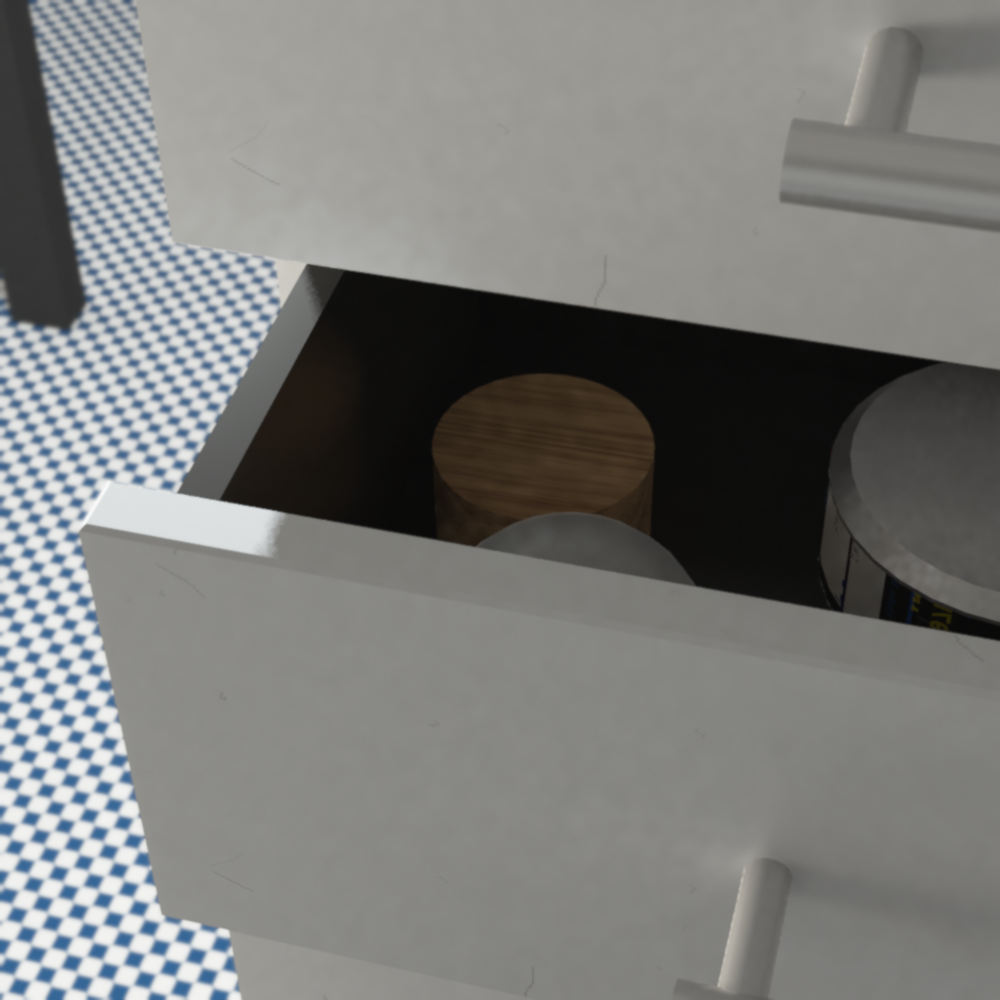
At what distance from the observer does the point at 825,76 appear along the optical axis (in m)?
0.286

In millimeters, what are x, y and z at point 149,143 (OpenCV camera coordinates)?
(-509, -518, 2949)

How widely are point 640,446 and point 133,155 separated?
8.488ft

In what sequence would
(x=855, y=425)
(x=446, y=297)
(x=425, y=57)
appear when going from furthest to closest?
(x=446, y=297) → (x=855, y=425) → (x=425, y=57)

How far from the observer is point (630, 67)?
293 mm

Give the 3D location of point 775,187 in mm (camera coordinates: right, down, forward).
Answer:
(41, -46, 300)

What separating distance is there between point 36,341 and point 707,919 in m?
2.370

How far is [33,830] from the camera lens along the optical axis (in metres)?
2.034

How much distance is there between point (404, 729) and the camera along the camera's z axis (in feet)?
1.092

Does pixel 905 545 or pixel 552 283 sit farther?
pixel 905 545

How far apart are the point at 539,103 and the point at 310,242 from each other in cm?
5.0

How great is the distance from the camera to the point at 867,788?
1.025 feet

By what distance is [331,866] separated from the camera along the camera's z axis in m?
0.365

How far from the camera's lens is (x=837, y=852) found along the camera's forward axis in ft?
1.065

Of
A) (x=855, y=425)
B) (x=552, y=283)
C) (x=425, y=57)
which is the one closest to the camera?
(x=425, y=57)

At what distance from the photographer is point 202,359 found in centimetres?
258.1

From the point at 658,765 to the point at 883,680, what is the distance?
0.043 meters

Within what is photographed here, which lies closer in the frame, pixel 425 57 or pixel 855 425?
pixel 425 57

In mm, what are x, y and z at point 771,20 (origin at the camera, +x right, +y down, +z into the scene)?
(38, -67, 282)

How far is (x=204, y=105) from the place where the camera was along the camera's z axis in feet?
1.043

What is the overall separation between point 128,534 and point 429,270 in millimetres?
64

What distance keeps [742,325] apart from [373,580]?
7.0cm
